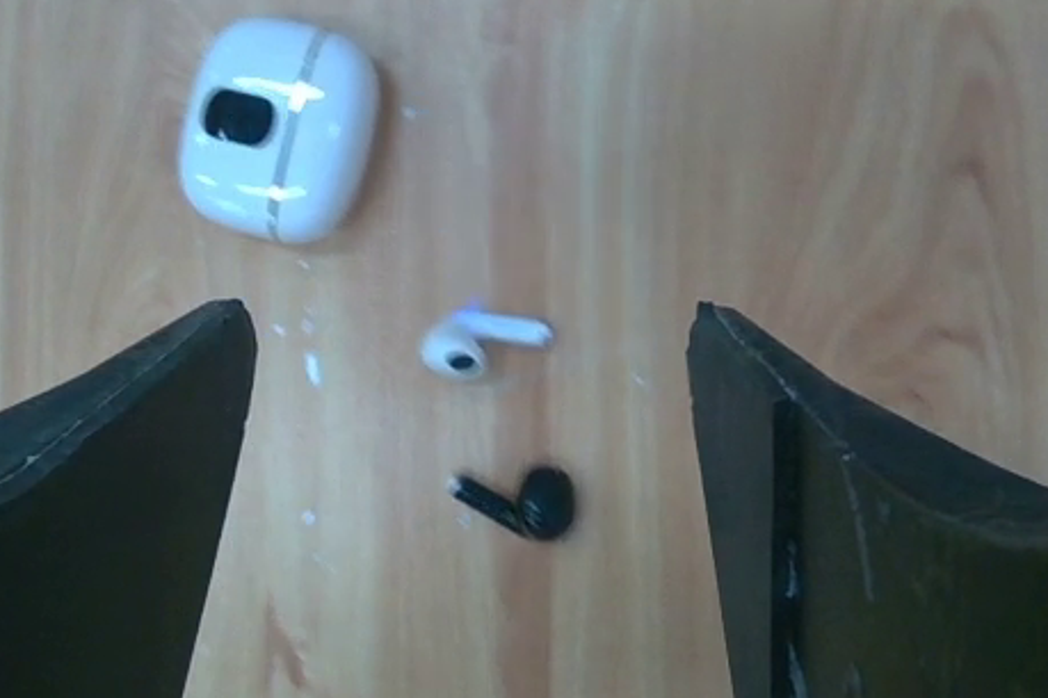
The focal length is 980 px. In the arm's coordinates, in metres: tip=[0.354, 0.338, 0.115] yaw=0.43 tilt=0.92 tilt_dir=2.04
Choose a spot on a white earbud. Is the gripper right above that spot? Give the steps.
White earbud: at (448, 347)
Going straight down, the gripper lands at: (501, 305)
Error right in the picture ≈ -0.012 m
Error up in the picture ≈ -0.010 m
Picture right, in the arm's axes = (cos(yaw), sin(yaw)) = (cos(0.43), sin(0.43)) = (0.909, 0.417)
Picture up, in the arm's axes = (-sin(yaw), cos(yaw)) = (-0.417, 0.909)
Move = error right × picture right + error up × picture up = -0.012 × (0.909, 0.417) + (-0.010) × (-0.417, 0.909) = (-0.007, -0.014) m
Goal = tip + move = (0.354, 0.338) + (-0.007, -0.014) = (0.347, 0.324) m
Length of the move = √((-0.007)² + (-0.014)²) = 0.016 m
Lined up (within 0.02 m)? 0.016 < 0.02, so yes
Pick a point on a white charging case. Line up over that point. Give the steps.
White charging case: at (281, 115)
Going straight down, the gripper lands at: (501, 305)
Error right in the picture ≈ -0.049 m
Error up in the picture ≈ 0.046 m
Picture right, in the arm's axes = (cos(yaw), sin(yaw)) = (cos(0.43), sin(0.43)) = (0.909, 0.417)
Picture up, in the arm's axes = (-sin(yaw), cos(yaw)) = (-0.417, 0.909)
Move = error right × picture right + error up × picture up = -0.049 × (0.909, 0.417) + 0.046 × (-0.417, 0.909) = (-0.064, 0.021) m
Goal = tip + move = (0.354, 0.338) + (-0.064, 0.021) = (0.290, 0.359) m
Length of the move = √((-0.064)² + 0.021²) = 0.067 m
Lined up before moving (within 0.02 m)? 0.067 ≥ 0.02, so no
